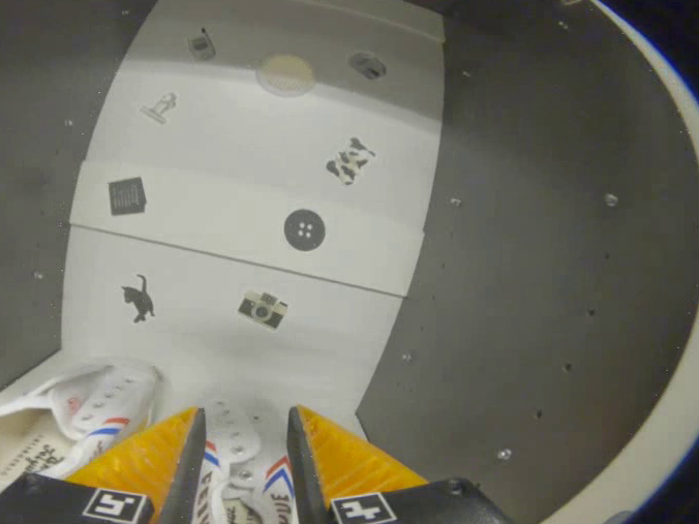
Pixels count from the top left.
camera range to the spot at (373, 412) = 30.3 cm
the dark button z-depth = 30.5 cm
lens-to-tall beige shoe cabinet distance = Not in this picture
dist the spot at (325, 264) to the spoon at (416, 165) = No spoon in view
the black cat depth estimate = 27.0 cm
